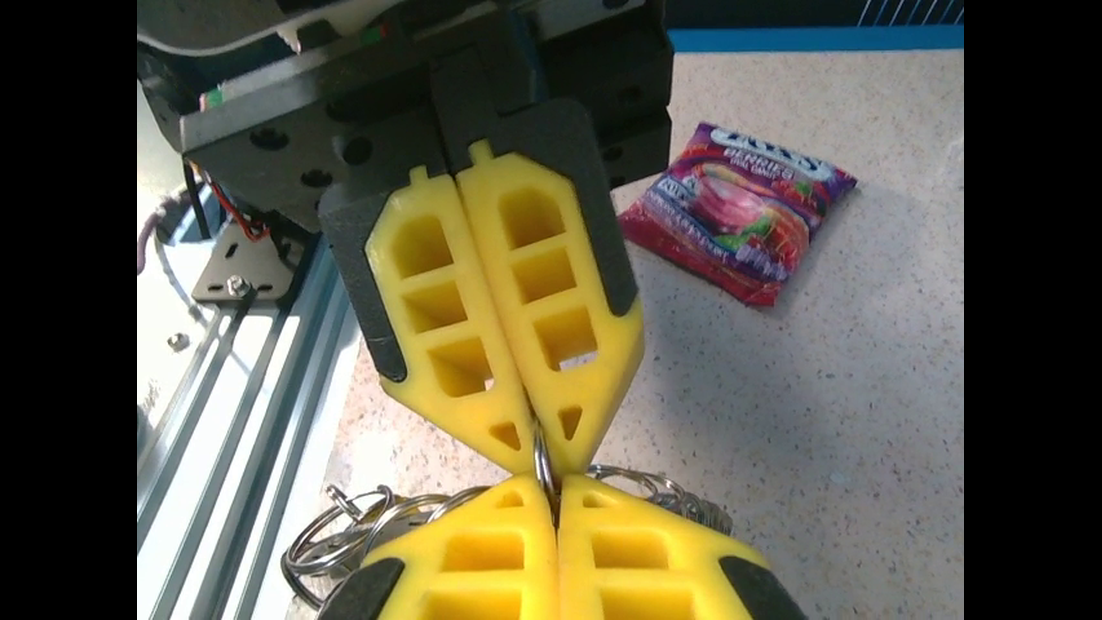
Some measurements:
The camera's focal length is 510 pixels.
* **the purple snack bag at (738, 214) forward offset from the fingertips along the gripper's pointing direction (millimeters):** 281
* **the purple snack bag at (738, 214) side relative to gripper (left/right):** right
